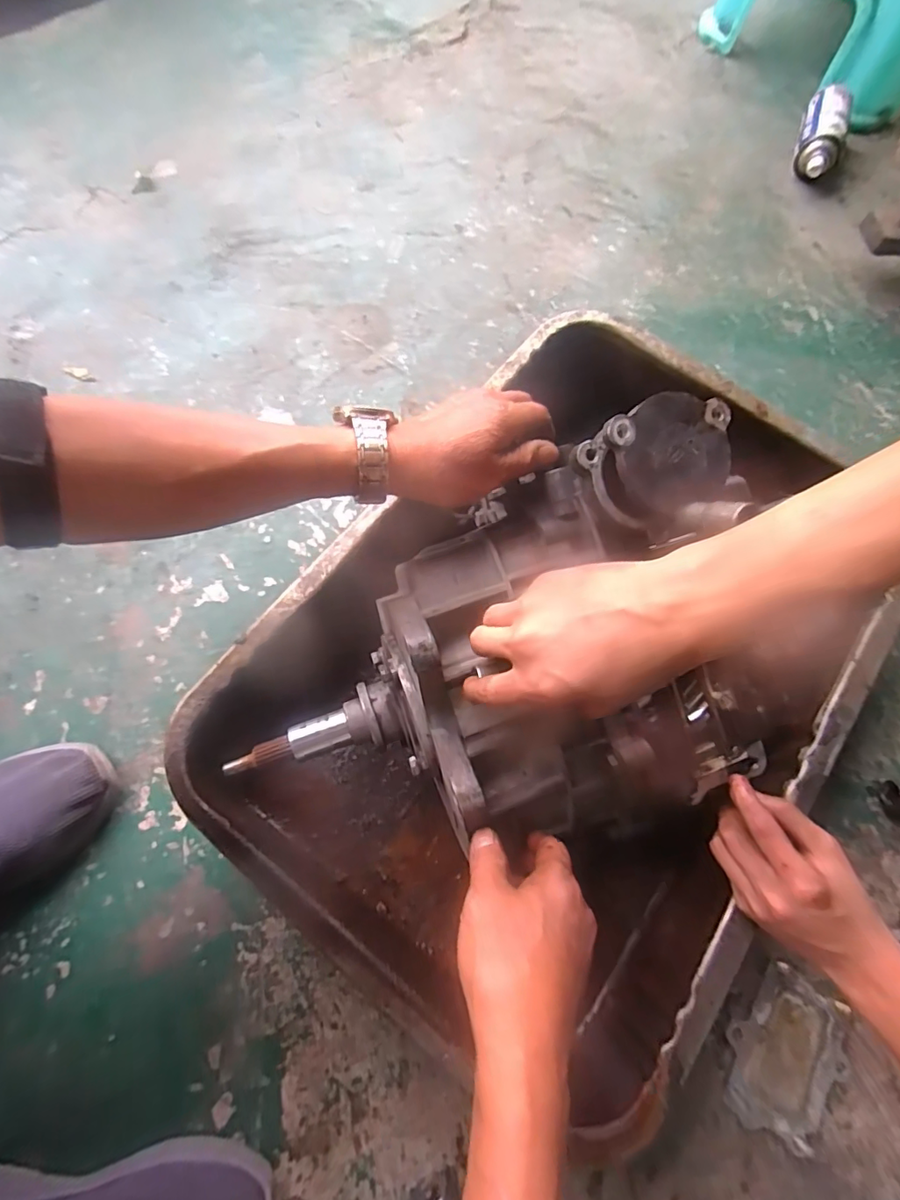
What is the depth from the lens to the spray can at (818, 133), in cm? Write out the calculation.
Edge pixels: (835, 84), (810, 183)
Actual size parallel to the image plane ≈ 15.2 cm
Size in pixels = √((835 - 810)² + (183 - 84)²) = 102 px
Focal length ≈ 530 px
Depth = focal length × actual size / size in pixels = 530 × 15.2 / 102 = 79.0 cm
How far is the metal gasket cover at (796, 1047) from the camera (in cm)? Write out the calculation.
Edge pixels: (802, 976), (748, 1130)
Actual size parallel to the image plane ≈ 13.3 cm
Size in pixels = √((802 - 748)² + (1130 - 976)²) = 163 px
Depth = focal length × actual size / size in pixels = 530 × 13.3 / 163 = 43.2 cm
